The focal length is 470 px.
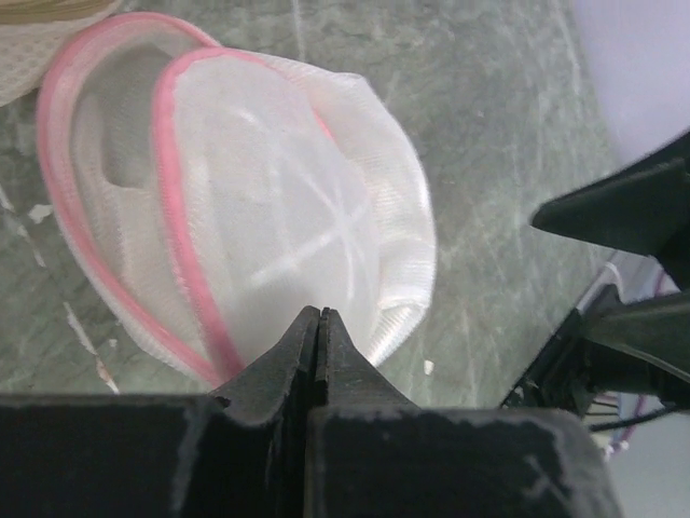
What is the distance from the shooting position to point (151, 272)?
0.164m

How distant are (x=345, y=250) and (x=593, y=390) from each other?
37.0 cm

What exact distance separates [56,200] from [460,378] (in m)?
0.280

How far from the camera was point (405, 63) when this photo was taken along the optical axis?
1.113 feet

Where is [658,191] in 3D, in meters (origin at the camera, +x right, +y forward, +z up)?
(0.150, 0.222, 0.032)

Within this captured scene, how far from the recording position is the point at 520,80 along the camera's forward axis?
17.52 inches

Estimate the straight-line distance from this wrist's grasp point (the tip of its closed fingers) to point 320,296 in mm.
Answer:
20

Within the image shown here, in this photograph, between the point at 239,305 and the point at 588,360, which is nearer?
the point at 239,305

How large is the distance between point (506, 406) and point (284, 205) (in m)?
0.296

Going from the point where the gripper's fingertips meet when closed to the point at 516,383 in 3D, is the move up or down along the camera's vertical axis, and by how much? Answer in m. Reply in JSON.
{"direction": "down", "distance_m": 0.087}

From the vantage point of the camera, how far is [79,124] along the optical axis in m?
0.182

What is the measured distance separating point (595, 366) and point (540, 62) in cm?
30.6

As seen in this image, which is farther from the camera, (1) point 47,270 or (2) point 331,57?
(2) point 331,57

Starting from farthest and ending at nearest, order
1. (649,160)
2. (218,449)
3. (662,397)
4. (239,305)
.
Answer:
1. (662,397)
2. (649,160)
3. (239,305)
4. (218,449)

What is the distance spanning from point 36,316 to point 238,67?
4.91 inches

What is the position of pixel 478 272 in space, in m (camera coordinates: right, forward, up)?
(0.105, 0.369, -0.011)

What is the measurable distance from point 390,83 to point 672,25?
41.8 centimetres

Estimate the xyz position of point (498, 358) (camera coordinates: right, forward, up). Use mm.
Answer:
(124, 374, -80)

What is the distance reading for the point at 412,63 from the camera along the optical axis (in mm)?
344

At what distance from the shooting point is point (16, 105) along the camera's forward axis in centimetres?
18.4

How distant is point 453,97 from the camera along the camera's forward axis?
0.372 metres

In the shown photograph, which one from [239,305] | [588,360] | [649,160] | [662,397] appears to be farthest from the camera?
[588,360]

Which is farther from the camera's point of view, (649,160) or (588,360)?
(588,360)

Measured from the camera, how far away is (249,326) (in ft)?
0.437

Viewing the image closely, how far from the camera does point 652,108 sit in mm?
573

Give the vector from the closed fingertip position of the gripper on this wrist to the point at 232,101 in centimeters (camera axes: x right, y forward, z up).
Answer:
(-3.0, 0.6, 7.1)

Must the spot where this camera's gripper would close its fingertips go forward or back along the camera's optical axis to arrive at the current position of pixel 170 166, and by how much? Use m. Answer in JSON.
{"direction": "back", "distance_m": 0.024}
